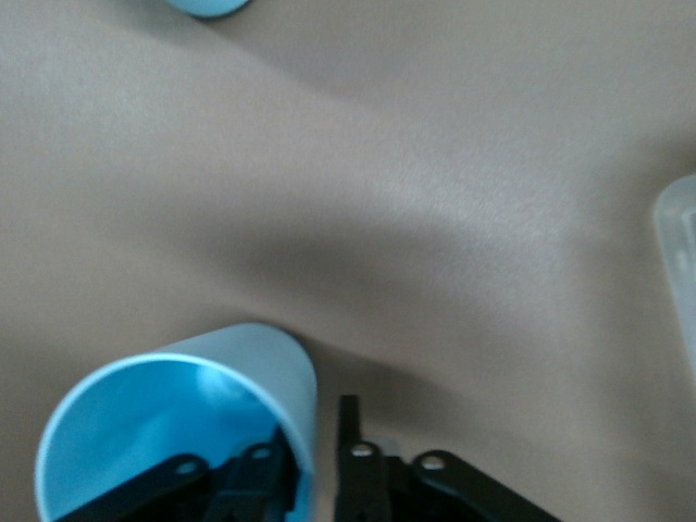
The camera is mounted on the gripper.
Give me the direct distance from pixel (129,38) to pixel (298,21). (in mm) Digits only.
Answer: 82
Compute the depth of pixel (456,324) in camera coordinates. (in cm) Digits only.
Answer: 19.1
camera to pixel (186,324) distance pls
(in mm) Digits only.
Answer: 205
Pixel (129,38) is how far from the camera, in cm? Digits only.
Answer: 19.8
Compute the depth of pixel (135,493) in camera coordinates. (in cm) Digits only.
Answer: 9.9
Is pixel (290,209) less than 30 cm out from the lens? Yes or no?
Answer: Yes.
